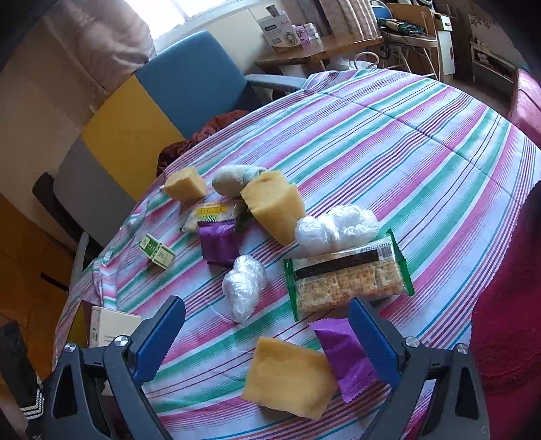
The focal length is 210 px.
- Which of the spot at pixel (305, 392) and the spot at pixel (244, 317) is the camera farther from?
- The spot at pixel (244, 317).
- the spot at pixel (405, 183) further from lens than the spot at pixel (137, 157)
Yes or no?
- No.
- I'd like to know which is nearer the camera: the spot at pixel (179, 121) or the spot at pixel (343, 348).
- The spot at pixel (343, 348).
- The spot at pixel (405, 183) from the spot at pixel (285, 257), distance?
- About 16.5 cm.
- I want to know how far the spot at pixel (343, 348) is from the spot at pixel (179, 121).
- About 93.1 cm.
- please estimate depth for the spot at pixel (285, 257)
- About 22.0 cm.
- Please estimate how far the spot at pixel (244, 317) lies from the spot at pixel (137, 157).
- About 89.3 cm.
